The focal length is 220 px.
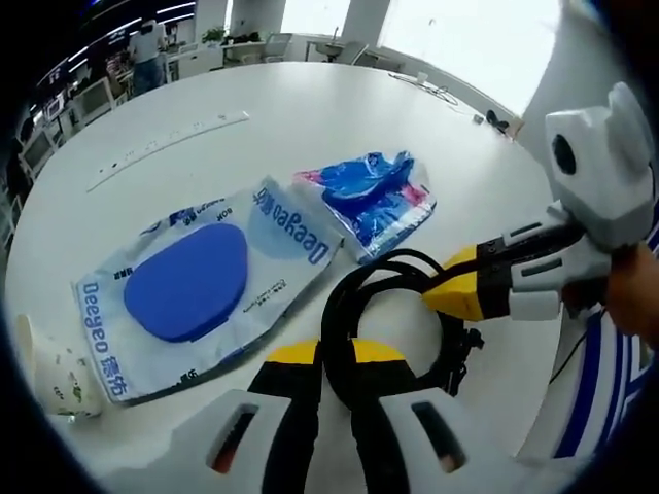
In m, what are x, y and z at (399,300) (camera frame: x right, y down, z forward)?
(0.050, 0.043, 0.160)

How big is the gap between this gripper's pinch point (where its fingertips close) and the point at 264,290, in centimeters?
4.9

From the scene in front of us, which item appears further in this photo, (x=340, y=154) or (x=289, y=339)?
(x=340, y=154)

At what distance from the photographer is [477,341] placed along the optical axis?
134mm

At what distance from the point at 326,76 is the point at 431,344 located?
0.76 meters

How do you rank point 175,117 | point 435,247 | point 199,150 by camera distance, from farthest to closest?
1. point 175,117
2. point 199,150
3. point 435,247

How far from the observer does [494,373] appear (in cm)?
13.0

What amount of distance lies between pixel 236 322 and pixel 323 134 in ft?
0.89

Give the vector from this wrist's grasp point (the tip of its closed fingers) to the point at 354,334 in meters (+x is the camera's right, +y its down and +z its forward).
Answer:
(0.016, 0.010, 0.012)

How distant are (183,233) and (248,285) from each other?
0.255 feet

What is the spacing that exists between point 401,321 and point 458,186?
0.24 meters

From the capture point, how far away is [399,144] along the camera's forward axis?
318 mm

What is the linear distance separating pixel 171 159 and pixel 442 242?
0.34 m

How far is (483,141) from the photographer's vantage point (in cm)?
53.3

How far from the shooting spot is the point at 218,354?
10.2cm

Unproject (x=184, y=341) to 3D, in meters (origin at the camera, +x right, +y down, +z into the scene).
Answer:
(-0.097, 0.062, 0.104)

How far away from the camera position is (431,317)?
0.16m

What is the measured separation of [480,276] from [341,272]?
3.95 inches

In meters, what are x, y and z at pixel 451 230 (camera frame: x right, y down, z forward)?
(0.133, -0.017, 0.222)

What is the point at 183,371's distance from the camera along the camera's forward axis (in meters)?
0.09

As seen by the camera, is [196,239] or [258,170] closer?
[196,239]

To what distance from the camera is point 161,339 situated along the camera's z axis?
0.324 ft

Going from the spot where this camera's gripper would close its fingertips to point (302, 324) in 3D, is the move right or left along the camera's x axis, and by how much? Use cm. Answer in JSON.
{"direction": "left", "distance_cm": 1.9}

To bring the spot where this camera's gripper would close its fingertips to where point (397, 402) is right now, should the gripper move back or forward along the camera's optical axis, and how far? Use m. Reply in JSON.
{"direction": "back", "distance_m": 0.072}

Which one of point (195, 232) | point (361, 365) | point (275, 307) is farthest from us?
point (195, 232)

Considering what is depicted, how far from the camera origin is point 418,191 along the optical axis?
0.24m

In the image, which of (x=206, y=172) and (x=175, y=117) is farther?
(x=175, y=117)
